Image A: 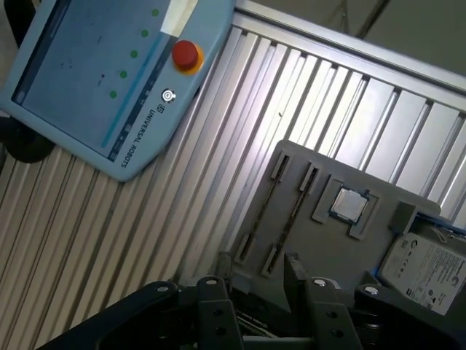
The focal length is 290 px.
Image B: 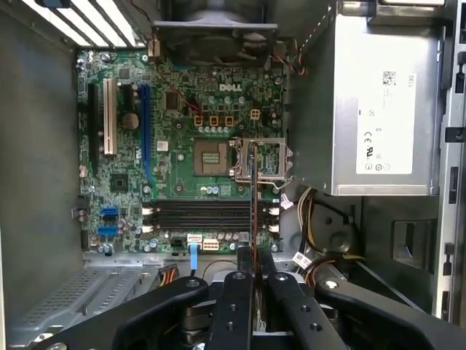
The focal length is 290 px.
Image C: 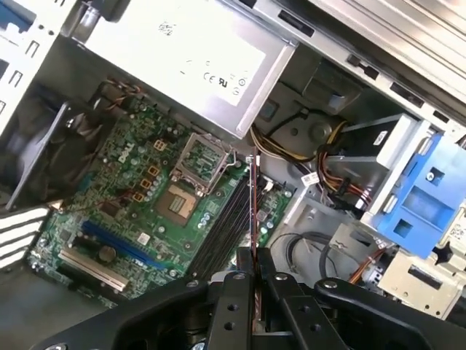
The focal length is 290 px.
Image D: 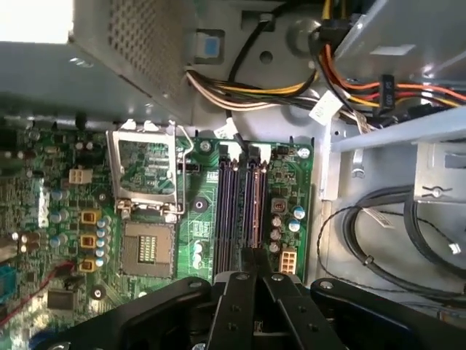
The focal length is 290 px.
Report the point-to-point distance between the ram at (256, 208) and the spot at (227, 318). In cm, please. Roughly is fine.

The actual distance between the ram at (256, 208) and the spot at (227, 318) is close to 12 centimeters.

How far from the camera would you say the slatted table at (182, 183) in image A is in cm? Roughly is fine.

The depth at the slatted table at (182, 183) in image A is 38 centimeters.

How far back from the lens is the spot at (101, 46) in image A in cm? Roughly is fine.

The distance between the lens and the spot at (101, 46) in image A is 35 centimeters.

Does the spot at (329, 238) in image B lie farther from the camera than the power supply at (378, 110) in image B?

yes

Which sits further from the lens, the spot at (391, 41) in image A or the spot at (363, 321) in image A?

Of the two, the spot at (363, 321) in image A and the spot at (391, 41) in image A, the farther is the spot at (391, 41) in image A.

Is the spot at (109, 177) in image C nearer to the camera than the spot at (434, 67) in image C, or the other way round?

Of the spot at (434, 67) in image C and the spot at (109, 177) in image C, the shallower in depth is the spot at (434, 67) in image C.

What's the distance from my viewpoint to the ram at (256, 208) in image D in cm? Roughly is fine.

Looking through the camera, the ram at (256, 208) in image D is about 20 centimeters away.

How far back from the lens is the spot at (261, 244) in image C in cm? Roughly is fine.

The spot at (261, 244) in image C has a depth from the camera of 36 centimeters.

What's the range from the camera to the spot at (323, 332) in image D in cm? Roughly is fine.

The range from the camera to the spot at (323, 332) in image D is 8 centimeters.

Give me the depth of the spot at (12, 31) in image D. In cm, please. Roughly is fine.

The spot at (12, 31) in image D is at a depth of 7 centimeters.

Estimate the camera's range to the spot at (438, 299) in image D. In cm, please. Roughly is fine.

The spot at (438, 299) in image D is at a depth of 19 centimeters.

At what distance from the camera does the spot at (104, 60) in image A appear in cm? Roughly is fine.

The picture puts the spot at (104, 60) in image A at a depth of 35 centimeters.

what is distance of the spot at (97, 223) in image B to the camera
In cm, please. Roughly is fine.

From the lens, the spot at (97, 223) in image B is about 35 centimeters away.

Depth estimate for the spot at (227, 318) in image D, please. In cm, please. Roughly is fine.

The estimated depth of the spot at (227, 318) in image D from the camera is 8 centimeters.

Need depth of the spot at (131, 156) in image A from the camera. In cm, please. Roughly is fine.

As far as I can tell, the spot at (131, 156) in image A is 35 centimeters from the camera.

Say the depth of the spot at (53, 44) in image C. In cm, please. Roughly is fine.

As far as I can tell, the spot at (53, 44) in image C is 19 centimeters from the camera.

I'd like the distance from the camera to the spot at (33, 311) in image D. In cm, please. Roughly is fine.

Measured from the camera, the spot at (33, 311) in image D is 22 centimeters away.

